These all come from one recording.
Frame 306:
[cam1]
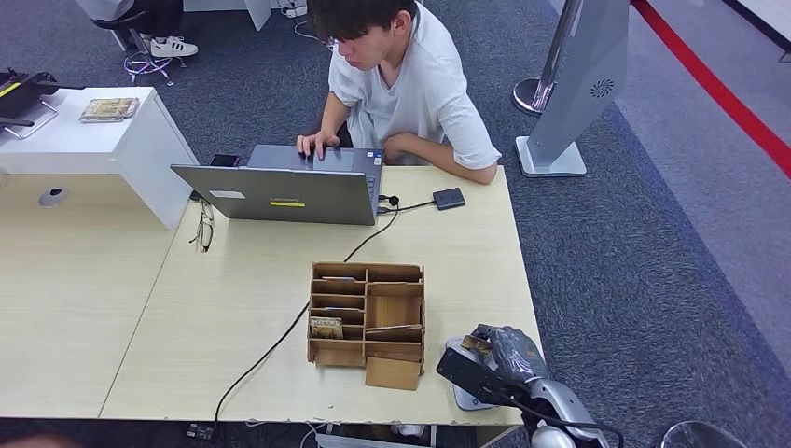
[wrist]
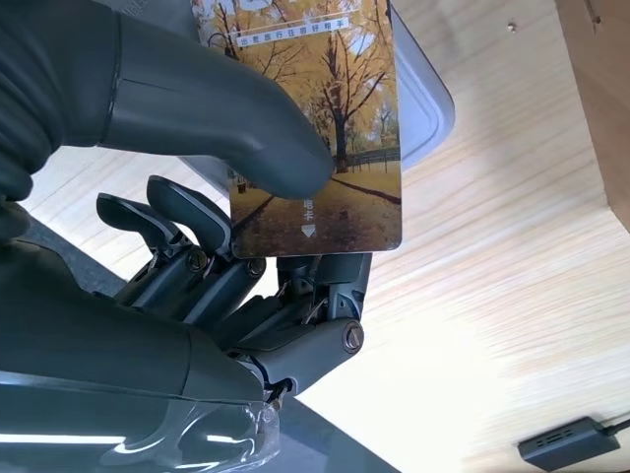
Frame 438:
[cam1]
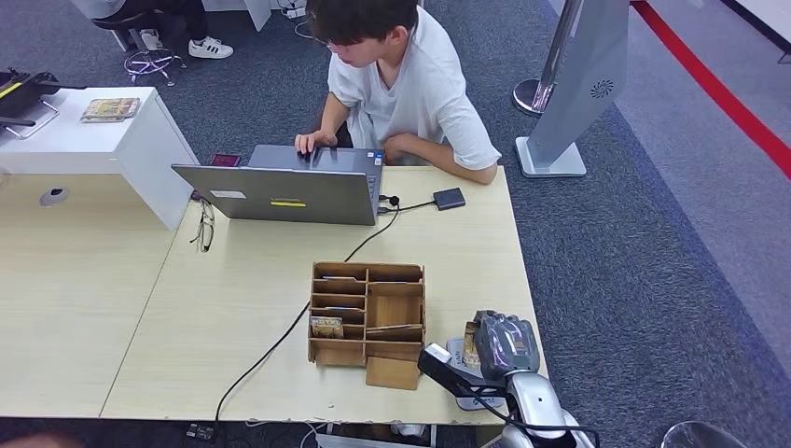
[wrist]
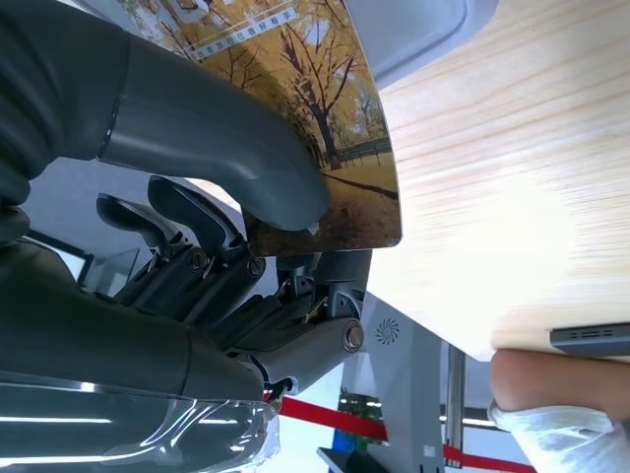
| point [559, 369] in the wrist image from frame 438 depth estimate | 16.9 in. |
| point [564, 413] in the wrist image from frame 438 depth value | 16.1 in. |
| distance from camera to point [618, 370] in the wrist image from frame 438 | 16.8 in. |
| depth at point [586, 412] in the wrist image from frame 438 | 16.0 in. |
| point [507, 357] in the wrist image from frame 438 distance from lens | 18.0 in. |
